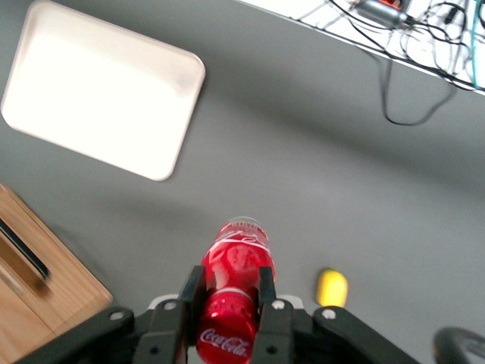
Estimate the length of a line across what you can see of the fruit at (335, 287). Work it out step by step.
True size ~ 6.3 cm
Edge pixels: (316, 287), (348, 288)
Size in the image = sqrt((348 - 316)**2 + (288 - 287)**2) = 32 px
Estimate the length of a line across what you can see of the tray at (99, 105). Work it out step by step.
True size ~ 27.1 cm
Edge pixels: (78, 152), (123, 28)
Size in the image = sqrt((123 - 78)**2 + (152 - 28)**2) = 132 px
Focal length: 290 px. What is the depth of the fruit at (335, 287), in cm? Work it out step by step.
Depth = focal length * true size / size in the image = 290 * 6.3 / 32 = 57.1 cm
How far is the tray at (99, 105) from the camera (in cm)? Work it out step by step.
Depth = focal length * true size / size in the image = 290 * 27.1 / 132 = 59.5 cm
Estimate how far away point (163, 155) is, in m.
0.607
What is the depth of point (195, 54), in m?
0.590
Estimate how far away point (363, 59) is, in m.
0.581
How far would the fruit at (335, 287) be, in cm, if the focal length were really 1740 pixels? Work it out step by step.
Depth = focal length * true size / size in the image = 1740 * 6.3 / 32 = 342.6 cm
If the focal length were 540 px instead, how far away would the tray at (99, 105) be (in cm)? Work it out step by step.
Depth = focal length * true size / size in the image = 540 * 27.1 / 132 = 110.9 cm
